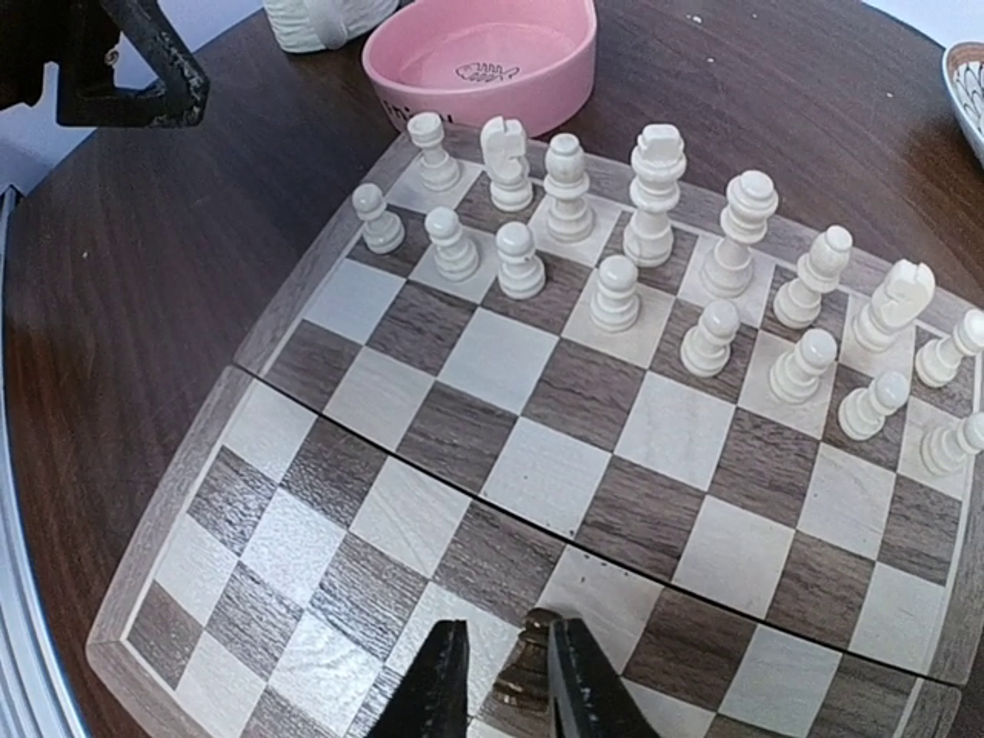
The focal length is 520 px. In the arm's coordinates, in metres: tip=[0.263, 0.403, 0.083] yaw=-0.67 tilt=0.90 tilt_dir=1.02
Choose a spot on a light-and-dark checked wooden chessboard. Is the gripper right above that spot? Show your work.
Light-and-dark checked wooden chessboard: at (425, 449)
Going straight down, the gripper lands at: (531, 634)
Error right in the picture ≈ -0.031 m
Error up in the picture ≈ 0.056 m
Picture right, in the arm's axes = (cos(yaw), sin(yaw)) = (cos(-0.67), sin(-0.67)) = (0.784, -0.621)
Picture up, in the arm's axes = (-sin(yaw), cos(yaw)) = (0.621, 0.784)
Move = error right × picture right + error up × picture up = -0.031 × (0.784, -0.621) + 0.056 × (0.621, 0.784) = (0.010, 0.063) m
Goal = tip + move = (0.263, 0.403) + (0.010, 0.063) = (0.273, 0.466) m
Length of the move = √(0.010² + 0.063²) = 0.064 m
Lined up (within 0.02 m)? 0.064 ≥ 0.02, so no
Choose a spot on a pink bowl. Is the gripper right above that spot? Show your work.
Pink bowl: at (469, 62)
Going straight down, the gripper lands at: (531, 634)
Error right in the picture ≈ -0.026 m
Error up in the picture ≈ 0.287 m
Picture right, in the arm's axes = (cos(yaw), sin(yaw)) = (cos(-0.67), sin(-0.67)) = (0.784, -0.621)
Picture up, in the arm's axes = (-sin(yaw), cos(yaw)) = (0.621, 0.784)
Move = error right × picture right + error up × picture up = -0.026 × (0.784, -0.621) + 0.287 × (0.621, 0.784) = (0.158, 0.241) m
Goal = tip + move = (0.263, 0.403) + (0.158, 0.241) = (0.421, 0.644) m
Length of the move = √(0.158² + 0.241²) = 0.288 m
Lined up (within 0.02 m)? 0.288 ≥ 0.02, so no
